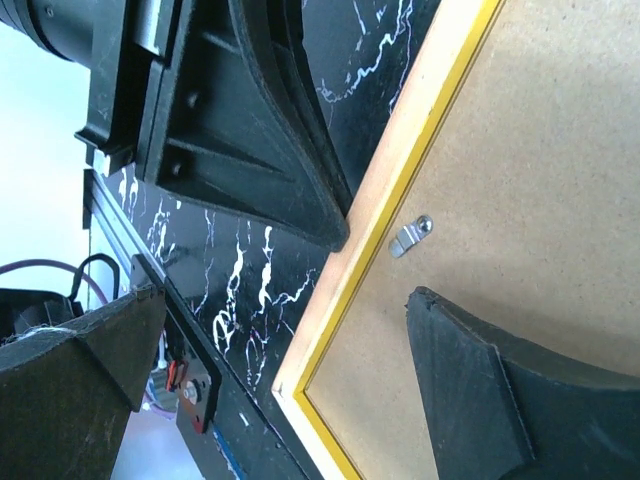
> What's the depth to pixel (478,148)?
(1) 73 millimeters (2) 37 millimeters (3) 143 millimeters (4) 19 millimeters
(3) 143 millimeters
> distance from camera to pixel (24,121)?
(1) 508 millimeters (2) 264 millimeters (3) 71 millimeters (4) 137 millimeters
(1) 508 millimeters
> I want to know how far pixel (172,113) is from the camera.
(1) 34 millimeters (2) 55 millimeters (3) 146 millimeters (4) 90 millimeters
(3) 146 millimeters
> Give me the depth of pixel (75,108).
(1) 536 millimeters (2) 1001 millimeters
(1) 536 millimeters
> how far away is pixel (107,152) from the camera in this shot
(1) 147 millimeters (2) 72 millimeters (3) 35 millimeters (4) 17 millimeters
(1) 147 millimeters
